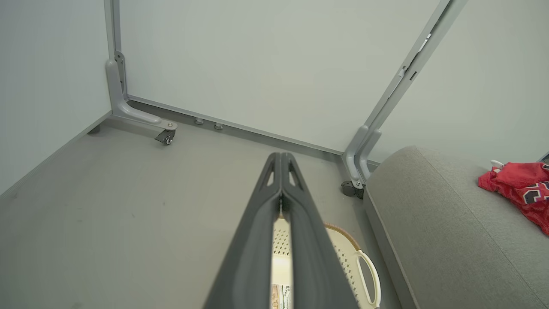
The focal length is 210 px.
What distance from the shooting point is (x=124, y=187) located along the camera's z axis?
0.588 metres

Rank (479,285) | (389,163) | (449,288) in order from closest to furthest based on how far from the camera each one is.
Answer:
(479,285) < (449,288) < (389,163)

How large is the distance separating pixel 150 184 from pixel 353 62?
77.3 cm

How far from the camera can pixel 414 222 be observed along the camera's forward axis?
52.4 cm

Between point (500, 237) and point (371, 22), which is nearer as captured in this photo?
point (500, 237)

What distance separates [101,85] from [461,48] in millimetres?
1178

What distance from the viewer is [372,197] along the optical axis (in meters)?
0.703

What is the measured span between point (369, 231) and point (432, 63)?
0.642 meters

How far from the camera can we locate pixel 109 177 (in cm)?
59.9

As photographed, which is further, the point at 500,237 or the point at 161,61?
the point at 161,61

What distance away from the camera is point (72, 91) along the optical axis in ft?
1.661

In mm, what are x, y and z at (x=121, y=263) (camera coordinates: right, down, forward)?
(-339, 255, 450)

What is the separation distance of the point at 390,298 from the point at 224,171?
2.088 ft

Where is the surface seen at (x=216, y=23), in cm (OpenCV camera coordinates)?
(-18.3, -39.5, 65.4)

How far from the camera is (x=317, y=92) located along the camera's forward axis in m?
0.797

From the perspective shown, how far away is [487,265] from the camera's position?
36.8 centimetres

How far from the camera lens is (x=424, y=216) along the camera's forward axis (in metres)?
0.505

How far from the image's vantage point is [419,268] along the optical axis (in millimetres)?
476

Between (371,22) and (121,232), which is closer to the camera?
(121,232)

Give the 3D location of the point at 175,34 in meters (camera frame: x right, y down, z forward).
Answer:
(-0.320, -0.368, 0.669)

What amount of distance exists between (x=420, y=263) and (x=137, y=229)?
0.687 m

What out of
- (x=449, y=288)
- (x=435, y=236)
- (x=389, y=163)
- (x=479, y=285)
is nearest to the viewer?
(x=479, y=285)

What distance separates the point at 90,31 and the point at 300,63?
60.0 cm
